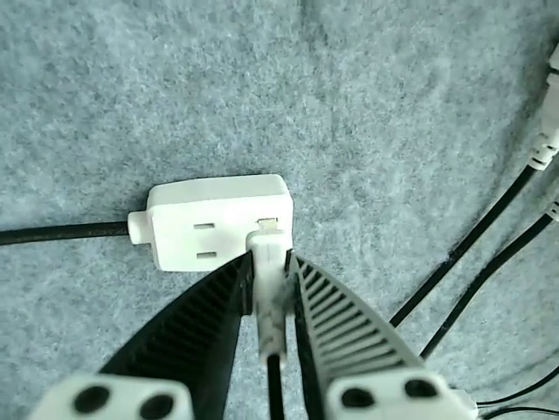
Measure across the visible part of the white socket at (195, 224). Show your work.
True span ≈ 5.7 cm
Endpoints: (129, 231), (292, 216)
Apparent span = √((292 − 129)² + (231 − 216)²) = 164 px
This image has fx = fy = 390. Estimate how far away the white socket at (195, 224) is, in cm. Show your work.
Distance = focal length × true span ÷ apparent span = 390 × 5.7 ÷ 164 = 13.6 cm
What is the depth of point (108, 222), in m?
0.143
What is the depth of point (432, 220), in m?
0.190
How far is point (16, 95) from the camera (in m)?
0.116
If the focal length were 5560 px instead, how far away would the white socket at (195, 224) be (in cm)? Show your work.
Distance = focal length × true span ÷ apparent span = 5560 × 5.7 ÷ 164 = 193.2 cm
